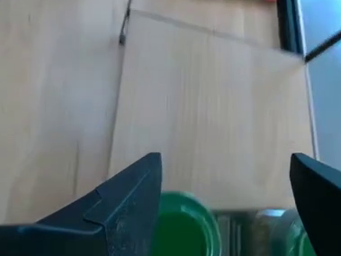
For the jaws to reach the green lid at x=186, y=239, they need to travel 16 mm to the left, 35 mm down and 0 mm back.
